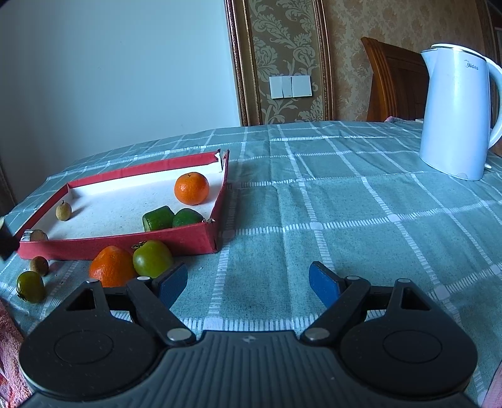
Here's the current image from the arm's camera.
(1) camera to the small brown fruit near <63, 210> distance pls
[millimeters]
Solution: 287
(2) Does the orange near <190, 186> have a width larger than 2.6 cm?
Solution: Yes.
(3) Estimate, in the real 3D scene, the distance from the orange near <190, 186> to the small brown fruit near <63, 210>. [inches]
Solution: 8.9
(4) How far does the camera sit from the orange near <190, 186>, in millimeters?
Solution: 273
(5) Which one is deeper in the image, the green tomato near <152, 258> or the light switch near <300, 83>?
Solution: light switch
